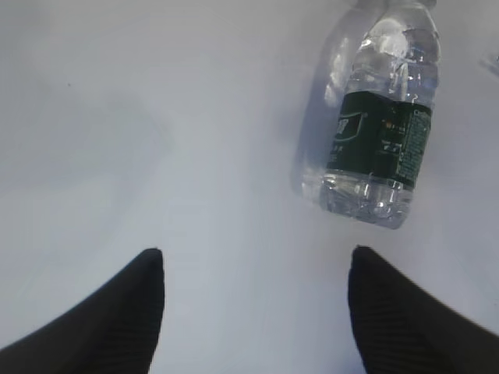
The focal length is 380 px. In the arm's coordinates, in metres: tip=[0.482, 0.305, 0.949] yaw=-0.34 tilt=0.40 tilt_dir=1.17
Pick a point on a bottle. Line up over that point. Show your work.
Bottle: at (387, 108)
Spot straight below the gripper: (247, 222)
Gap right in the image: about 0.086 m
Gap up in the image: about 0.078 m
Image right, in the arm's axes = (cos(yaw), sin(yaw)) = (cos(-0.34), sin(-0.34)) = (0.943, -0.333)
Image up, in the arm's axes = (-sin(yaw), cos(yaw)) = (0.333, 0.943)
Move = gap right * image right + gap up * image up = 0.086 * (0.943, -0.333) + 0.078 * (0.333, 0.943) = (0.107, 0.045) m
Target = tip + move = (0.482, 0.305) + (0.107, 0.045) = (0.589, 0.350) m
Distance to move = sqrt(0.107^2 + 0.045^2) = 0.116 m
Lined up already (within 0.02 m)? 0.116 >= 0.02, so no
